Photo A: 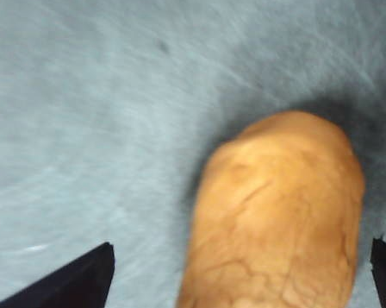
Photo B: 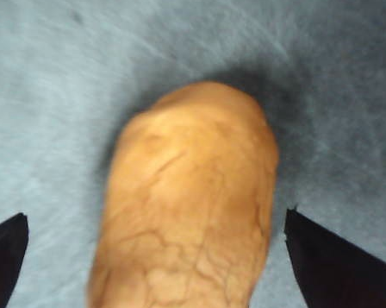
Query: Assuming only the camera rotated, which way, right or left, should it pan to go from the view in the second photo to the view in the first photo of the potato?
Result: left
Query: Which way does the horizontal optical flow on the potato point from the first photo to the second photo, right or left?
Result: left
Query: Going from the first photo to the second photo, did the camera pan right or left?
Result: right
